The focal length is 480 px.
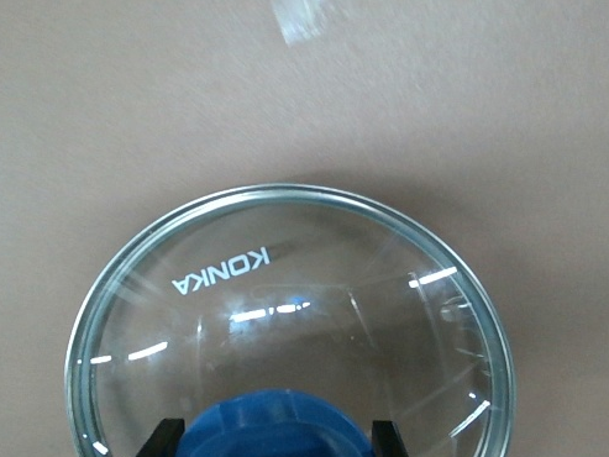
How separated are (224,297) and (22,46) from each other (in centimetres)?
12.0

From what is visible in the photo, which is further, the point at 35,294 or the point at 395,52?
the point at 35,294

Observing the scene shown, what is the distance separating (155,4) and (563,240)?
176 millimetres

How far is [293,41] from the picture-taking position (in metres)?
0.18

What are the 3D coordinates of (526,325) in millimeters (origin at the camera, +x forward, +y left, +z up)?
(190, -90, -39)

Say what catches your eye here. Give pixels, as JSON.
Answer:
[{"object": "glass lid", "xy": [292, 342]}]

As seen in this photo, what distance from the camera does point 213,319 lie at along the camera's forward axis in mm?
190

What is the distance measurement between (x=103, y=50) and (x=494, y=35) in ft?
0.47

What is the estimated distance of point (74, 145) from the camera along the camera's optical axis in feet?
0.62

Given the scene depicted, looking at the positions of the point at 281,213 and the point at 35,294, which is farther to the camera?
the point at 35,294

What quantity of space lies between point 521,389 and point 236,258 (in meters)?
0.13

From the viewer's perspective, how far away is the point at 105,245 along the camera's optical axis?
196mm

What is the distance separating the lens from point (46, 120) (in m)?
0.19

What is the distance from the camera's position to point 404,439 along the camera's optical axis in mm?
192

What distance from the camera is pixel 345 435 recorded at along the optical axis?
0.438 ft

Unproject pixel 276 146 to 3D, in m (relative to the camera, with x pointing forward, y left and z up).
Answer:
(0.184, 0.011, 0.031)

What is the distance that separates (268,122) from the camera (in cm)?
18.2
